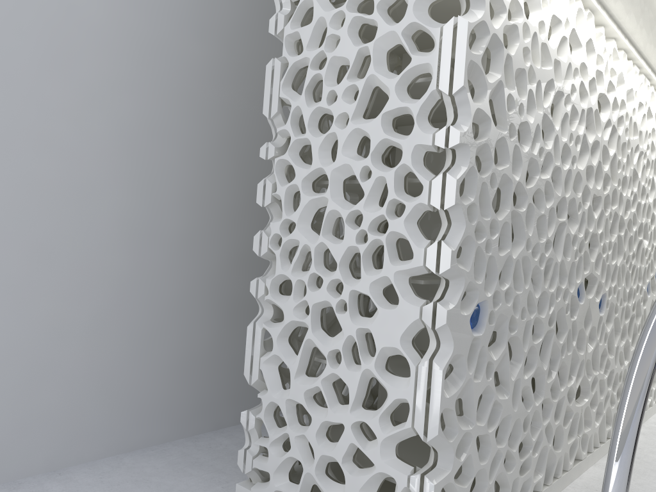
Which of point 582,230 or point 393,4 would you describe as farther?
point 582,230

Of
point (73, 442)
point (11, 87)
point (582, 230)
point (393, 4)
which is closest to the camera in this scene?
point (393, 4)

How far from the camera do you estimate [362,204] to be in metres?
2.74

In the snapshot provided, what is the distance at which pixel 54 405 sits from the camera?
11.3 ft

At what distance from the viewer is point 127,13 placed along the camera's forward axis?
12.0 ft

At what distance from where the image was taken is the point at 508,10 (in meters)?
2.71

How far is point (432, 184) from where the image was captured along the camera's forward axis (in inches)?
98.4

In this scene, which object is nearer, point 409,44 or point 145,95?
point 409,44

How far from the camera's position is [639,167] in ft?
16.0

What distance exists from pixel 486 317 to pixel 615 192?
2271 millimetres

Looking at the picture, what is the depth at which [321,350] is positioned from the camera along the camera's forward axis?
9.42 ft

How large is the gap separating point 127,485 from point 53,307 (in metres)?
1.14

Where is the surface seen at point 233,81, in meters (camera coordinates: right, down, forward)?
(-0.72, -1.26, 4.34)

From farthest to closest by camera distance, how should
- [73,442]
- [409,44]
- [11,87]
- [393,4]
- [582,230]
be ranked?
[582,230] → [73,442] → [11,87] → [393,4] → [409,44]

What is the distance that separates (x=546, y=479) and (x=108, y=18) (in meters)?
4.00

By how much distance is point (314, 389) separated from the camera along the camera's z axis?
9.55 feet

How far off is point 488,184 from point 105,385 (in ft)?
8.88

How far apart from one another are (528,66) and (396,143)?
34.8 inches

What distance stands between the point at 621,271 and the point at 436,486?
305 centimetres

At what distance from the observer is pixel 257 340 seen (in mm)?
3186

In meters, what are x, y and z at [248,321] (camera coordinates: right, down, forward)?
(-0.65, 0.61, 4.59)

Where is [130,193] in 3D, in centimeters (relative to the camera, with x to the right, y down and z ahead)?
(-130, -35, 375)
